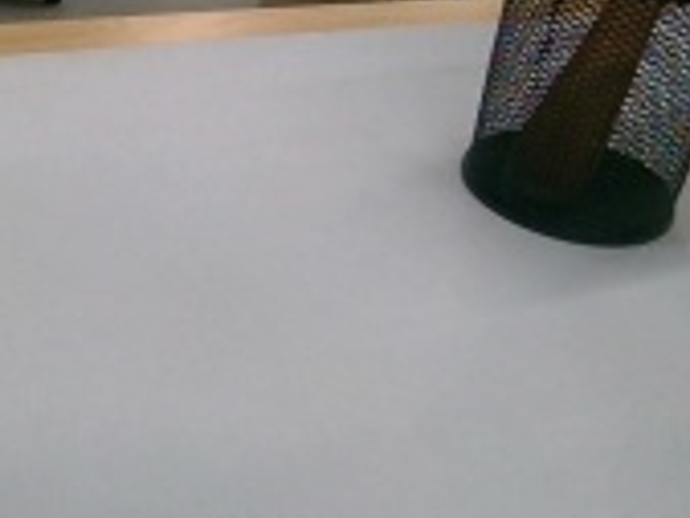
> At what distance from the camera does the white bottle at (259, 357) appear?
I'd need a view that shows the white bottle, and this one doesn't.
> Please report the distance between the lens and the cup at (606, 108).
It's roughly 12.6 inches from the lens.
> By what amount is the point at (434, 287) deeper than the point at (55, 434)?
3.4 inches.
